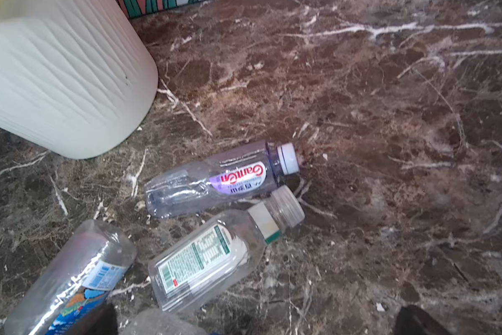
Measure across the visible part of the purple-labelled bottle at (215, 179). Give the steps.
Real span ~ 18.0 cm
Edges: (146, 199), (296, 157)
Span in the image = sqrt((296 - 146)**2 + (199 - 157)**2) = 156 px
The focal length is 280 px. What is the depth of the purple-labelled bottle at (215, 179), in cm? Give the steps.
Depth = focal length * real span / span in the image = 280 * 18.0 / 156 = 32.3 cm
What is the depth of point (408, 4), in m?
0.40
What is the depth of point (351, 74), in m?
0.38
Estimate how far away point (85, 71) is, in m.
0.34
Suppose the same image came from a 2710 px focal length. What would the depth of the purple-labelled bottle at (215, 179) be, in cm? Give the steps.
Depth = focal length * real span / span in the image = 2710 * 18.0 / 156 = 312.7 cm
